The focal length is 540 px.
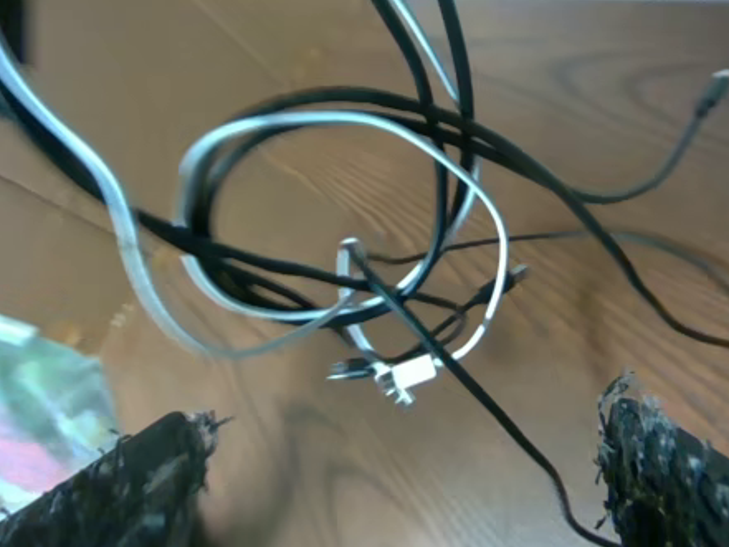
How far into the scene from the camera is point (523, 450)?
1.328ft

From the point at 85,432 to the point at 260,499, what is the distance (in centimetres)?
65.6

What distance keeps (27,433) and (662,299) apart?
3.499 feet

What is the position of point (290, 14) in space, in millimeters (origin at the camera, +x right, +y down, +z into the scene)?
(-126, -445, 912)

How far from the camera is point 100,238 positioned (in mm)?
915

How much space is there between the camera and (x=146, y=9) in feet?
2.639

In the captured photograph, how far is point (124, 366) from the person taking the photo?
882mm

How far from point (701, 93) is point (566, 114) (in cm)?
12.0

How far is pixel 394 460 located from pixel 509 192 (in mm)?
277

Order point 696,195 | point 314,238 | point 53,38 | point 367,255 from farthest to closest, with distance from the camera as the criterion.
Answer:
1. point 53,38
2. point 314,238
3. point 367,255
4. point 696,195

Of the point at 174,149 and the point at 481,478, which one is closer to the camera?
the point at 481,478

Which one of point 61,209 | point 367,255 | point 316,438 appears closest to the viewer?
point 316,438

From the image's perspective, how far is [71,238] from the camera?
35.12 inches

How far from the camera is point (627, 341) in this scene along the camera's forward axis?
39.0 centimetres

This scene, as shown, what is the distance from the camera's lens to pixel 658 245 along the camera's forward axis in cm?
40.5

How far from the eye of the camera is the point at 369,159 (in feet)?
2.311

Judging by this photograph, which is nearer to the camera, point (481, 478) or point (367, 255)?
point (481, 478)

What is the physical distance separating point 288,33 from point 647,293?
0.765 m

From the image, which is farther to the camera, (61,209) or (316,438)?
(61,209)

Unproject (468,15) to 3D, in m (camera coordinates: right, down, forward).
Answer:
(0.141, -0.346, 0.705)

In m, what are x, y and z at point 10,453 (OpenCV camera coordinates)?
(-0.640, 0.327, 0.998)

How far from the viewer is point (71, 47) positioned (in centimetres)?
77.7

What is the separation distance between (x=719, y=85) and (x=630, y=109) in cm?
7.1
